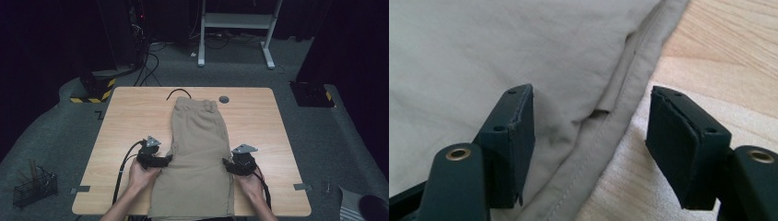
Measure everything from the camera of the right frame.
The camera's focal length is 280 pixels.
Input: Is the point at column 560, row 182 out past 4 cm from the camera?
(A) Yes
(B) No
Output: (A)
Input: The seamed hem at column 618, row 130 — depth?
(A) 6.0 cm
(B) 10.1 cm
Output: (B)
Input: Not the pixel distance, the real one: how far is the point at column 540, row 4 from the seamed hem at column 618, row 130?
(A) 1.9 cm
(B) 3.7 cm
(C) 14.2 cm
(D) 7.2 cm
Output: (D)
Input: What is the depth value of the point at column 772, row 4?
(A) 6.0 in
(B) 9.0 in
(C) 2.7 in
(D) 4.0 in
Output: (A)
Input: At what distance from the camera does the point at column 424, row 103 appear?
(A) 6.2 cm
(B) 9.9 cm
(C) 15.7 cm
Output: (B)
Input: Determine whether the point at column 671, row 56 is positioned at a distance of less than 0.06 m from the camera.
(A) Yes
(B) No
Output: (B)
